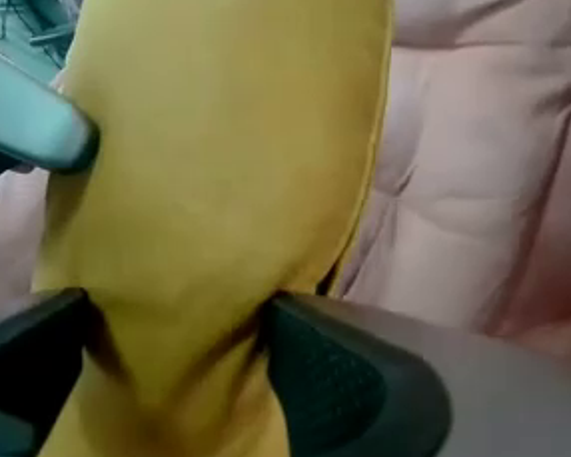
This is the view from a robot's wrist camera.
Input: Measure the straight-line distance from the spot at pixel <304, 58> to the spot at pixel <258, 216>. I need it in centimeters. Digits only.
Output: 4.8
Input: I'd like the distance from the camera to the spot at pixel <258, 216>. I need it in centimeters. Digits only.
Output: 8.8
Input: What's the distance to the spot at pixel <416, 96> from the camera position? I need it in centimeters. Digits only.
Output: 25.9
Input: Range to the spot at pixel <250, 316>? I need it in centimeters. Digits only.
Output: 9.4
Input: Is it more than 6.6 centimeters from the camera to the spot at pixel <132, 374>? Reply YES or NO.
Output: YES
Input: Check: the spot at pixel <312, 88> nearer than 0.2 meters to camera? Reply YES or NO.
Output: YES
